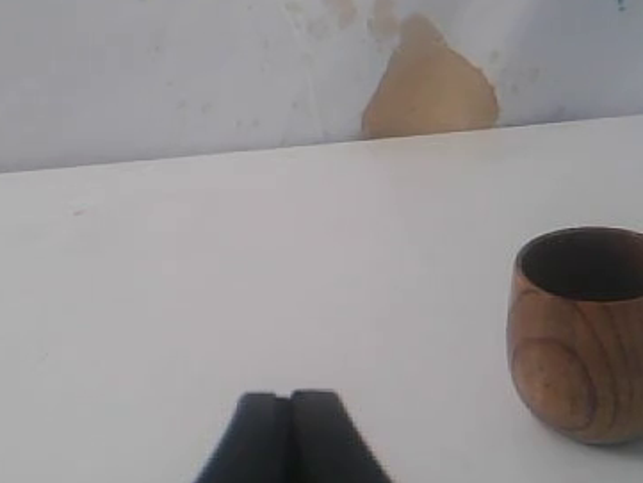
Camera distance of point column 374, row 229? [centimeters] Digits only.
58.1
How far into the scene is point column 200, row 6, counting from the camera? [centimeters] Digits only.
65.2
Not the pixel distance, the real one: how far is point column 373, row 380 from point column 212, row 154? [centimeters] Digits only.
34.0
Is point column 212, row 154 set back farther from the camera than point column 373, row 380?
Yes
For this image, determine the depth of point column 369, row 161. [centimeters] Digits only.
67.8
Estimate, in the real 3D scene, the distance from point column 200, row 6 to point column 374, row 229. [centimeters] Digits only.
22.3
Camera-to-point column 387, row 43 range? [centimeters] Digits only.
66.6
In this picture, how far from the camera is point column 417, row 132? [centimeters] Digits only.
70.8
